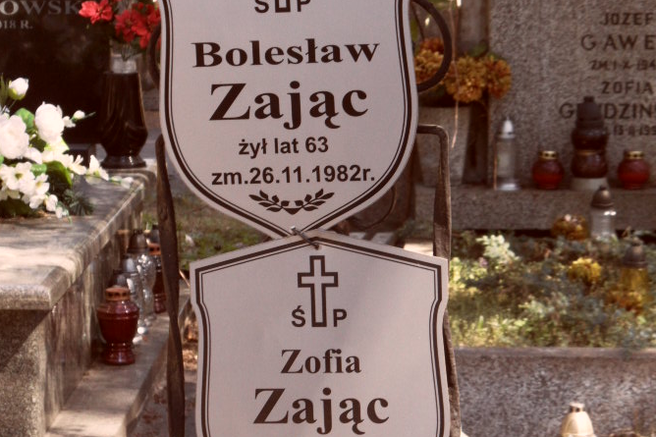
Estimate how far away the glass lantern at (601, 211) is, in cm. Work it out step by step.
Edges: (602, 185), (603, 243)
Real span: about 18.9 cm
Apparent span = sqrt((603 - 602)^2 + (243 - 185)^2) = 58 px
Focal length: about 2330 px
Depth = focal length * real span / apparent span = 2330 * 18.9 / 58 = 759.3 cm
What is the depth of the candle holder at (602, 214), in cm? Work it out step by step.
Edges: (603, 185), (603, 243)
Real span: about 18.8 cm
Apparent span = 243 - 185 = 58 px
Depth = focal length * real span / apparent span = 2330 * 18.8 / 58 = 755.2 cm
